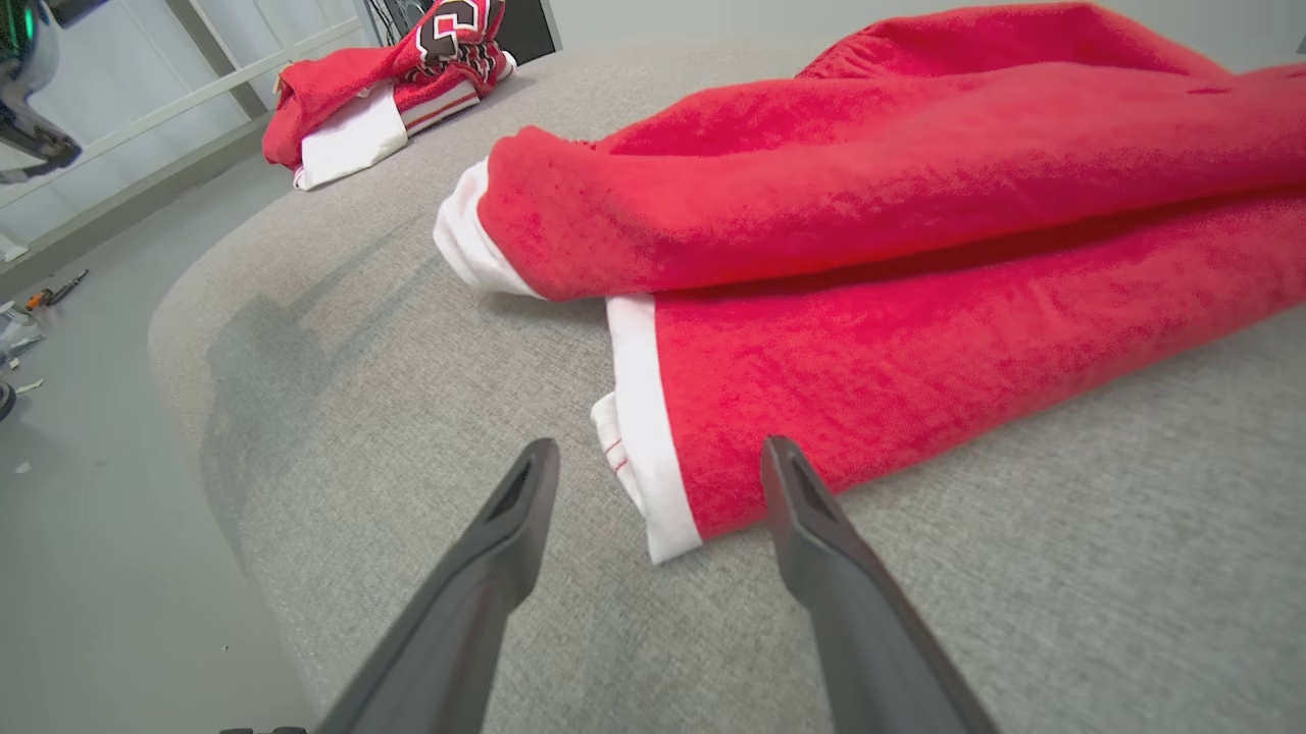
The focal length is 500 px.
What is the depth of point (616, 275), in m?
0.143
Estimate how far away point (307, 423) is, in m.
0.203
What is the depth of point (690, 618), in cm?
11.3
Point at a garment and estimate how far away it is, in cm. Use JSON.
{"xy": [364, 90], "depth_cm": 35.2}
